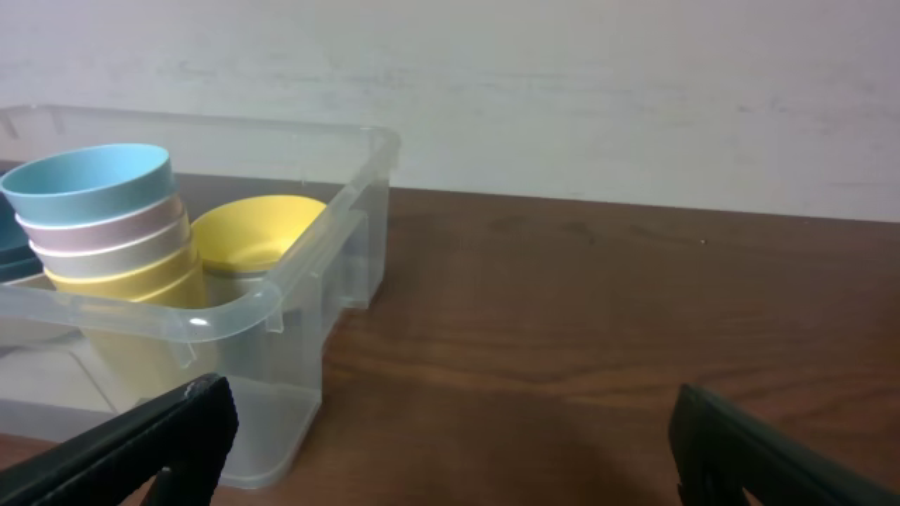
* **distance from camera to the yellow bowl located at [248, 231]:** 0.389 m
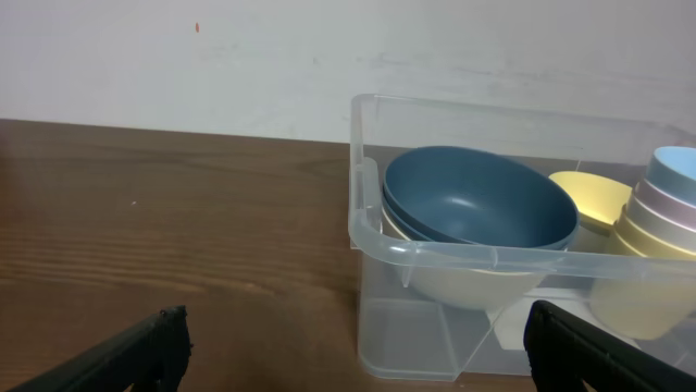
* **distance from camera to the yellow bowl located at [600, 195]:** 0.409 m
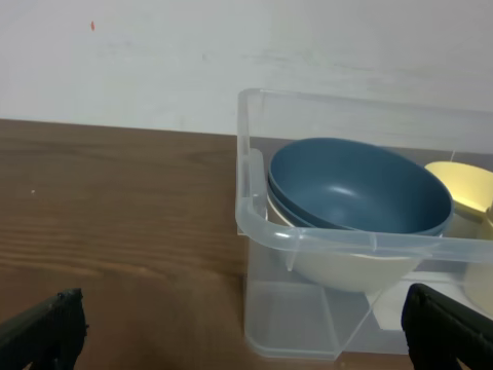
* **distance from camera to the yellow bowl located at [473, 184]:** 0.408 m
